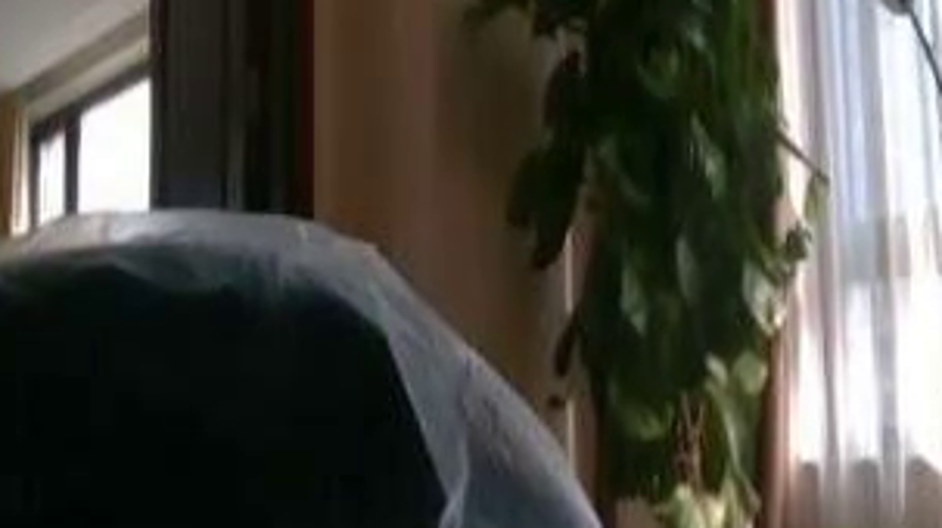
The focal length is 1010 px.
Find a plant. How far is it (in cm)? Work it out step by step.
Location: (660, 147)
Edges: (512, 221), (782, 137)
Size in the image = √((782 − 512)² + (221 − 137)²) = 283 px
True size ≈ 64.4 cm
Distance from the camera = focal length × true size / size in the image = 1010 × 64.4 / 283 = 229.8 cm
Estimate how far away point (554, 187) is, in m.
2.311
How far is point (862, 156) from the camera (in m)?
2.790
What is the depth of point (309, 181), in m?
2.629
